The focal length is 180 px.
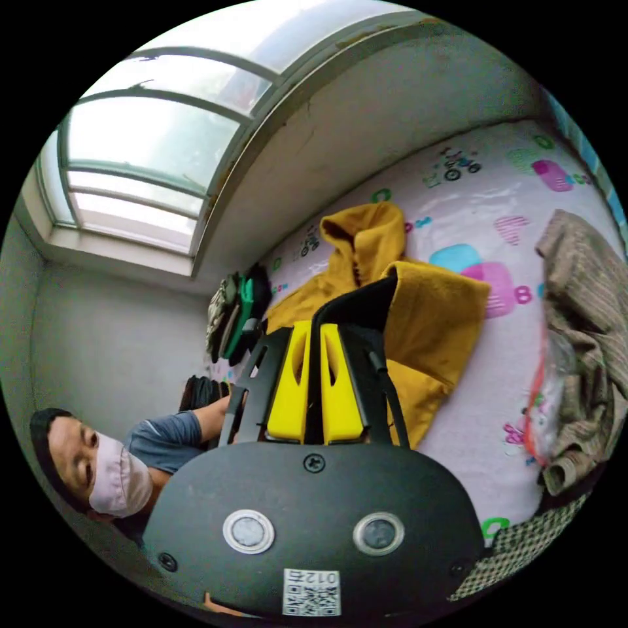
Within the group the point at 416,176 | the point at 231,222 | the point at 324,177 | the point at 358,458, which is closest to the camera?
the point at 358,458

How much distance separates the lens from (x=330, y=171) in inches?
18.05

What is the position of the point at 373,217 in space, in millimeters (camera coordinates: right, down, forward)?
(142, -251, 393)

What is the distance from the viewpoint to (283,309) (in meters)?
0.675

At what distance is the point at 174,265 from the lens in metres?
1.008

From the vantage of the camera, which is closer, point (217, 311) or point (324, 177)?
point (324, 177)

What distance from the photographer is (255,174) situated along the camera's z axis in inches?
18.00

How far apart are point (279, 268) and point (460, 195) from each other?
707 mm

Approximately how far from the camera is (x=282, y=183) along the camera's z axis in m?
0.504

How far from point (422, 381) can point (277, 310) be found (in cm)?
57.7

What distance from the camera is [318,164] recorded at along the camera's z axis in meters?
0.433

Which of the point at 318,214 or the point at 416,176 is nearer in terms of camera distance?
the point at 416,176

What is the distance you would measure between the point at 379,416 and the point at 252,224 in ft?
2.721

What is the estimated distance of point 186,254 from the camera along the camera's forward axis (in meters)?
1.056

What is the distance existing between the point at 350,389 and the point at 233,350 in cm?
95.6

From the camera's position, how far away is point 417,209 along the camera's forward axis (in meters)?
0.343

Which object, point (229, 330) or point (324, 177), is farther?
point (229, 330)

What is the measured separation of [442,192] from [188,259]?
1.424 metres

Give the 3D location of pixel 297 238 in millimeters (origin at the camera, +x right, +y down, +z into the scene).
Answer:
(-73, -343, 720)

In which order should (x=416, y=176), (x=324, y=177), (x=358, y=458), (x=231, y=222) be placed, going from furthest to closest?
(x=231, y=222)
(x=324, y=177)
(x=416, y=176)
(x=358, y=458)

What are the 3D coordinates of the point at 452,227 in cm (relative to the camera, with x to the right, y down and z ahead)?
(27.8, -18.7, 28.1)

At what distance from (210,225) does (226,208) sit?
132mm

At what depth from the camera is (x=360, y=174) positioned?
460 millimetres
